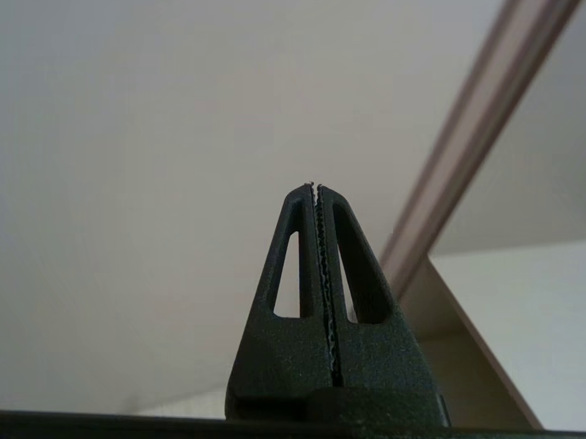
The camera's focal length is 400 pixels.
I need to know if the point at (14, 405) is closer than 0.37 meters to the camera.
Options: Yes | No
No
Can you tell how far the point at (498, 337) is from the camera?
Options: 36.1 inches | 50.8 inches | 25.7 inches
25.7 inches
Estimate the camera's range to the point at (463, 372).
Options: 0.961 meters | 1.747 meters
0.961 meters
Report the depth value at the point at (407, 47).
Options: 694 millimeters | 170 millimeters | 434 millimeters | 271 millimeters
434 millimeters
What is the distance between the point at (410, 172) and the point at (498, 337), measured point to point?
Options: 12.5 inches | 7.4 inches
12.5 inches
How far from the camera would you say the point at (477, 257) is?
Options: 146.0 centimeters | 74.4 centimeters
74.4 centimeters
